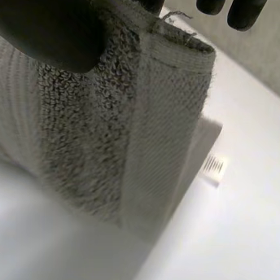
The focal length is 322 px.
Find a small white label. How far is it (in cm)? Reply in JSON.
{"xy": [215, 168], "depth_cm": 34.2}
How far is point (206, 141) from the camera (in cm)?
36.2
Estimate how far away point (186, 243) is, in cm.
25.5
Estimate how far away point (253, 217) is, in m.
0.310
